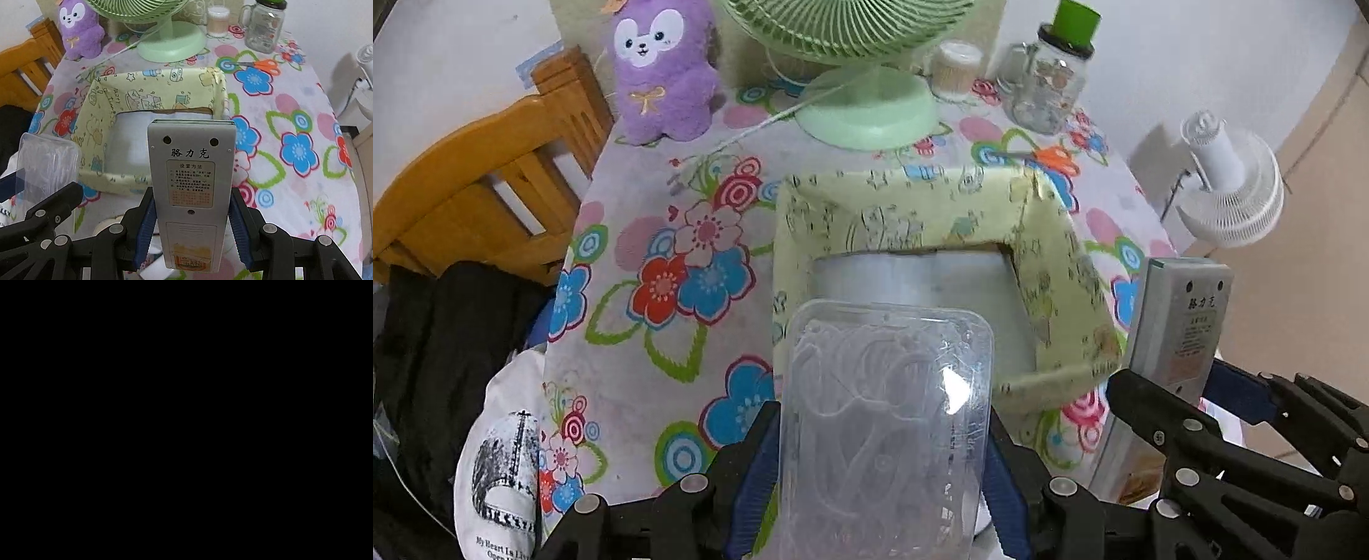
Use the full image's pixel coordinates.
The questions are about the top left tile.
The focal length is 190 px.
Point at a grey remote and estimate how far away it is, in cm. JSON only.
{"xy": [191, 196], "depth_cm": 10.1}
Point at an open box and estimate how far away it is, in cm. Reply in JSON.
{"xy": [96, 121], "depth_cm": 25.4}
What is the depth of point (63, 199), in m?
0.10
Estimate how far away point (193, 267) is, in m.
0.12
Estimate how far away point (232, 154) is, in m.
0.09
